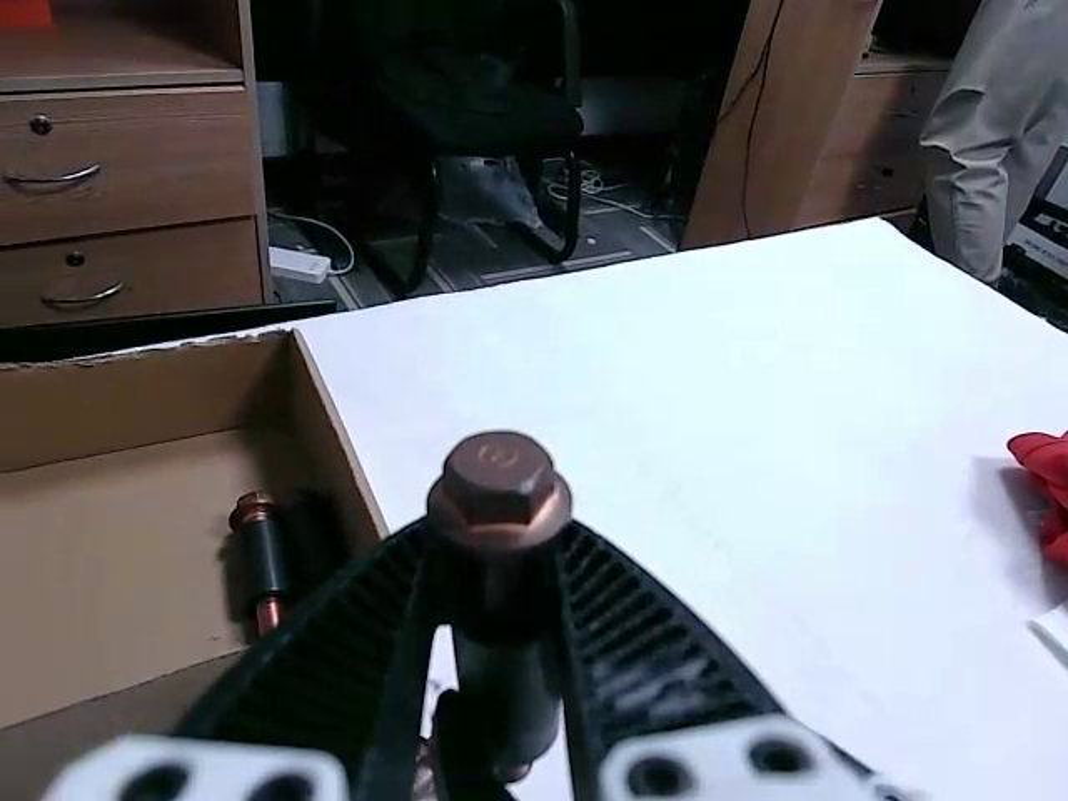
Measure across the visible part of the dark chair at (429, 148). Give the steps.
Real span ≈ 53.8 cm
Edges: (346, 148), (573, 148)
Span in the image = 573 - 346 = 227 px
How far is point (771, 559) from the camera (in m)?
0.343
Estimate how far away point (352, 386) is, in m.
0.393
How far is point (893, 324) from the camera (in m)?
0.525
